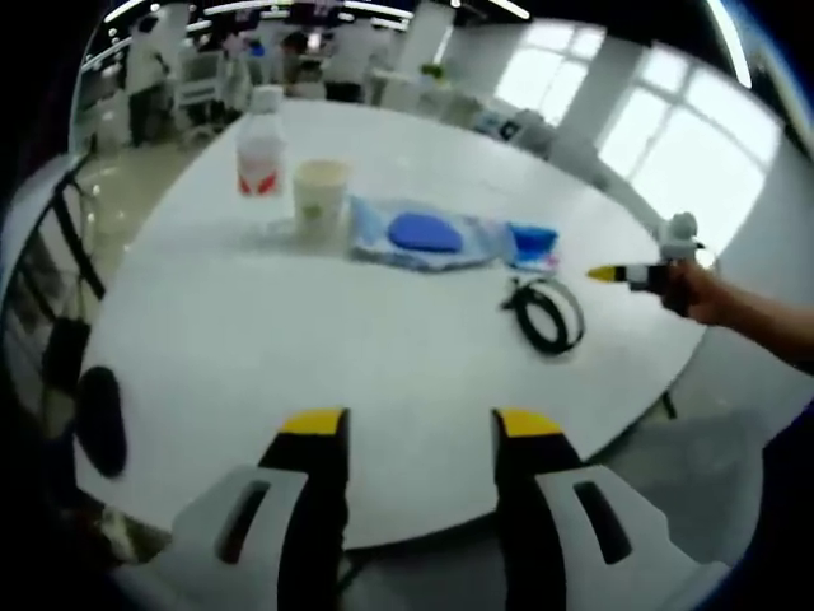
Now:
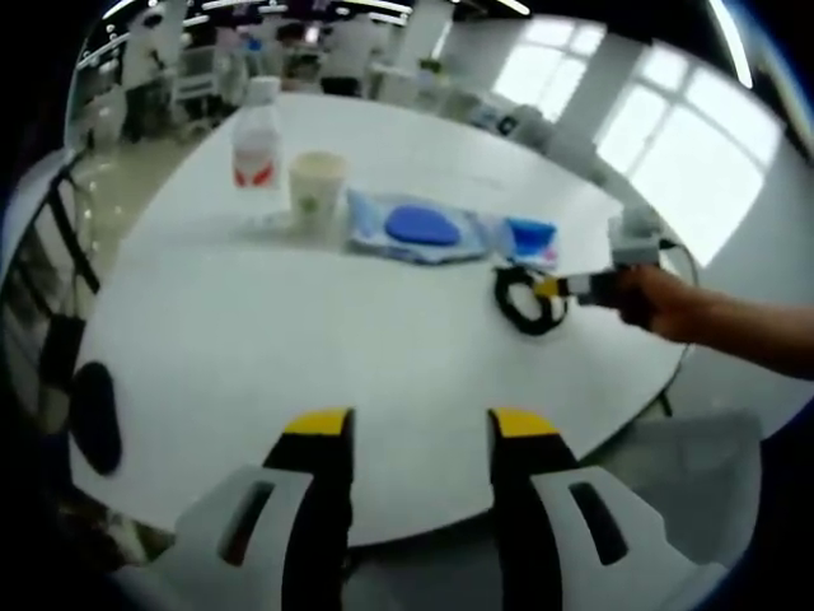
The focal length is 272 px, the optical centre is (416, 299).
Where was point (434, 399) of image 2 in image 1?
[437, 403]
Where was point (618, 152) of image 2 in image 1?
[620, 155]
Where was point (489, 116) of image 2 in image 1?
[490, 121]
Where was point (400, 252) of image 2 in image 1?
[403, 259]
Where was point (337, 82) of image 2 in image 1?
[339, 87]
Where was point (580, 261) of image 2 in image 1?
[581, 266]
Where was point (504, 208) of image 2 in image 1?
[506, 213]
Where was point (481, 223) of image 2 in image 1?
[483, 229]
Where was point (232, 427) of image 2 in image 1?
[237, 430]
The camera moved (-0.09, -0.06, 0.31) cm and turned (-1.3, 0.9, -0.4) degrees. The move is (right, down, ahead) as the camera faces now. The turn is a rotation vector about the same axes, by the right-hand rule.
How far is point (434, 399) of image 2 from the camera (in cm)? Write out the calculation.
In image 1: (437, 403)
Lens distortion: small
Without the rotation = (437, 403) rotated by (1.3, -0.9, 0.4) degrees = (432, 396)
Shift in y = 396 − 399 = -3 px, too small to triangulate
Depth ≈ 22.1 cm
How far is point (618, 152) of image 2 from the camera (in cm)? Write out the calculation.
In image 1: (620, 155)
Lens distortion: too large to triangulate
Depth ≈ 185.8 cm
